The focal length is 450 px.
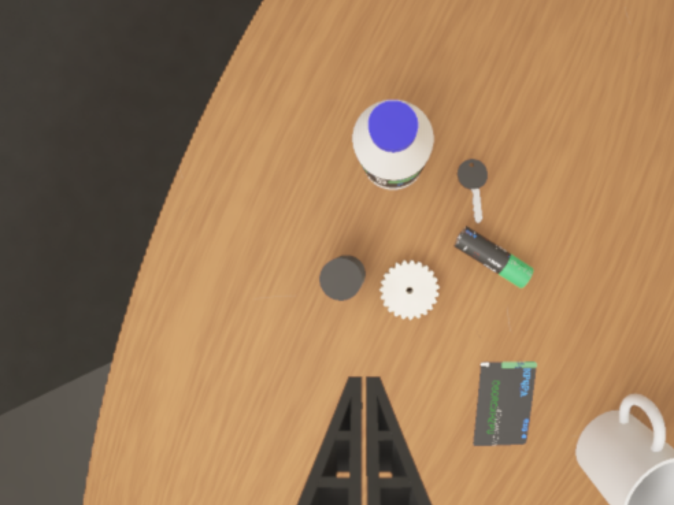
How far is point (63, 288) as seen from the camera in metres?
0.766

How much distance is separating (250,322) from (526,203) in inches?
10.70

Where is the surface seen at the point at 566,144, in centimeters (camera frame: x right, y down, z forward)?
(20.6, -9.9, 35.7)

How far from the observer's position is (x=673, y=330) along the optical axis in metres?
0.350

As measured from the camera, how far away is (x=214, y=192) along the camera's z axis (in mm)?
400

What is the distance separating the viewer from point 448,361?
0.381 meters

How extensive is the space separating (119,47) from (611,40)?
704 millimetres

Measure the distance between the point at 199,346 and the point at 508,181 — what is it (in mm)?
325

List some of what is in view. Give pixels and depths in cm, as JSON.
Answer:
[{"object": "cylinder", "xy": [341, 277], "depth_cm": 34.3}, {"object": "key", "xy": [473, 182], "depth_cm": 36.7}, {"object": "bottle", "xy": [393, 137], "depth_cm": 25.2}, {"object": "card", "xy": [504, 403], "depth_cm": 37.5}, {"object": "battery", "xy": [493, 257], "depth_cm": 35.1}, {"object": "gear", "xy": [414, 297], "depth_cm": 36.6}]

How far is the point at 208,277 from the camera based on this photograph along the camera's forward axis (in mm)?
405

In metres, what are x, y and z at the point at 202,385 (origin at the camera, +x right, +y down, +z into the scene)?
(-0.134, 0.130, 0.412)

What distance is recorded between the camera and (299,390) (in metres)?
0.400

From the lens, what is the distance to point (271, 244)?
396 mm

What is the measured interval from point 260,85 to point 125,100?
1.533ft

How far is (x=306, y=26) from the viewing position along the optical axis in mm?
382
